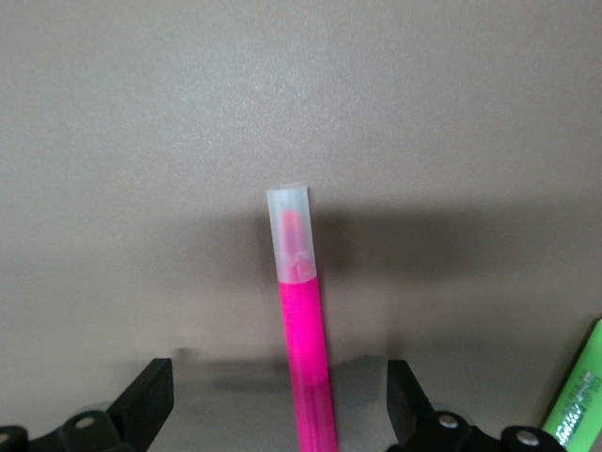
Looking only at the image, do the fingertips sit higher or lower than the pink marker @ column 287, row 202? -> lower
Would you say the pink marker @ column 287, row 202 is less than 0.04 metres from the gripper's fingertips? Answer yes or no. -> no
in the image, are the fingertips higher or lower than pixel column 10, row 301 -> lower
